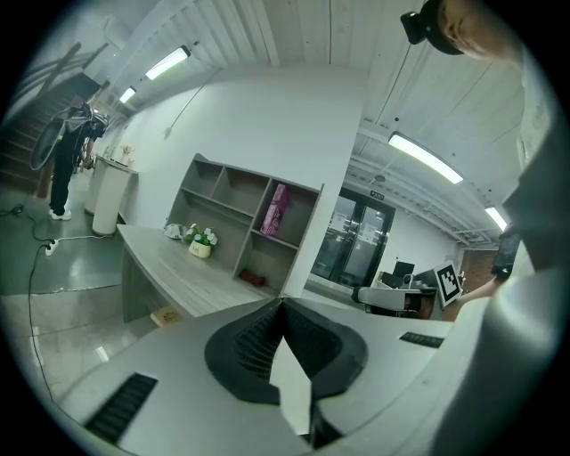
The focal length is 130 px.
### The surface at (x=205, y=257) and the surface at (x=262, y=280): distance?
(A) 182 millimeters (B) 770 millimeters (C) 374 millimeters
C

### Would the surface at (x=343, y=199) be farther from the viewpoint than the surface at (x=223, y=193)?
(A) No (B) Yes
B

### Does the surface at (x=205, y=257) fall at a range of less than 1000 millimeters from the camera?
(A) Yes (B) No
A

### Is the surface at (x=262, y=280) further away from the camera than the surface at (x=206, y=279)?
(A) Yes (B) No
A

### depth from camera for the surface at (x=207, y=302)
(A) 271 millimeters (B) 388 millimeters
B

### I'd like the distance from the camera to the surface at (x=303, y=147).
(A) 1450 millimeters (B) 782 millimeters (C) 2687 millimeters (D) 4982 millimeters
B

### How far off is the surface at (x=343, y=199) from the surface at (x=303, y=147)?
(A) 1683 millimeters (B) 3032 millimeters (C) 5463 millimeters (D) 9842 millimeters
B

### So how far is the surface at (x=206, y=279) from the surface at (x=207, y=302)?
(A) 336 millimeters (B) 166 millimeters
B

